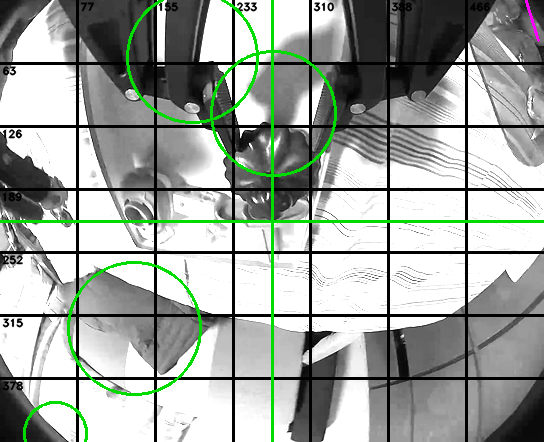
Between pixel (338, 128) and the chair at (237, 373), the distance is 912 mm.
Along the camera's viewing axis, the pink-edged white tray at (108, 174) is 143 mm out.
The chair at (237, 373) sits 626 mm from the camera.
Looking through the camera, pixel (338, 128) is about 95 mm away.
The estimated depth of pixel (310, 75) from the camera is 120 mm.
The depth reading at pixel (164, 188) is 157 mm.
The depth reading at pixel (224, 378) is 598 mm.
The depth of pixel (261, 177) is 124 mm.
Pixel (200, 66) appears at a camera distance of 64 mm.
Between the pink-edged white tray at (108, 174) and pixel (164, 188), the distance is 62 mm.
